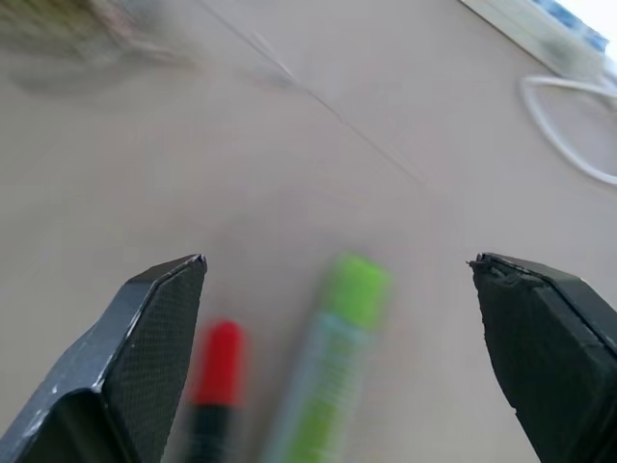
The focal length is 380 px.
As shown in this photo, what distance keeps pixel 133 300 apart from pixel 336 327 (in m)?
0.120

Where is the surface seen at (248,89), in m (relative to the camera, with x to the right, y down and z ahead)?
(-0.035, -0.092, 0.244)

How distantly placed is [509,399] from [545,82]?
16.28 inches

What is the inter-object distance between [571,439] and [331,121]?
0.227 meters

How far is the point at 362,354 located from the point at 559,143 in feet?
0.994

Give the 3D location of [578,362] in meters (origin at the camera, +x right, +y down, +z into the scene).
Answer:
(0.045, 0.021, 0.061)

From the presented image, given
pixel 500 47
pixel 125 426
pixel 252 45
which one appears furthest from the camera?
pixel 500 47

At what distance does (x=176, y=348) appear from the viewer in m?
0.081

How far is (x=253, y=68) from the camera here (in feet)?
0.831

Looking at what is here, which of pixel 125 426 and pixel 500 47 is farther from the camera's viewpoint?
pixel 500 47

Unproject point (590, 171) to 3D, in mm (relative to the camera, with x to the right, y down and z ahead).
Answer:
(260, -55, 340)

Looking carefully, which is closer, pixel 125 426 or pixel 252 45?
pixel 125 426

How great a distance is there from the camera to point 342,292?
183mm

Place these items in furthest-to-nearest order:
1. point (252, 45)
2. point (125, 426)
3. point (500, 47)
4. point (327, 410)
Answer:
point (500, 47)
point (252, 45)
point (327, 410)
point (125, 426)

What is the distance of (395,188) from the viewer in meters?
0.252

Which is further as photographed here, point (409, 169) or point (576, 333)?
point (409, 169)

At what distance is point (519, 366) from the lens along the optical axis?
3.04 inches

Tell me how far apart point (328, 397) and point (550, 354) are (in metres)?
0.107

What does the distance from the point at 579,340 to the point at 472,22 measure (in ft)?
1.429

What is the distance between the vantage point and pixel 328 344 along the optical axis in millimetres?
170

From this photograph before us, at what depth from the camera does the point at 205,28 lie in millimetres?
253

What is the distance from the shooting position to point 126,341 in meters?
0.060

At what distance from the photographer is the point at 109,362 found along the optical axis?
0.187ft
